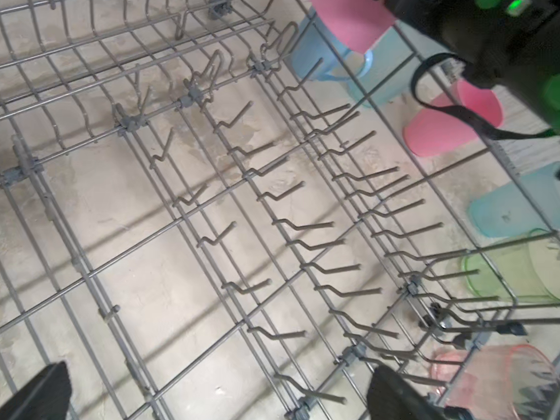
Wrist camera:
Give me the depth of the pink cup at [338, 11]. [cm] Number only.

26.4

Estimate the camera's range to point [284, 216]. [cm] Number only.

40.4

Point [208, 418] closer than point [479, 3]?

no

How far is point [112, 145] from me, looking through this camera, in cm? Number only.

32.7

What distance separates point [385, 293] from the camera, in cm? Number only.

44.4

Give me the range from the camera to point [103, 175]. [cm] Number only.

31.5

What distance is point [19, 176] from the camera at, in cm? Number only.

25.7

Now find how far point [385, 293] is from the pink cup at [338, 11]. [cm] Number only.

31.0

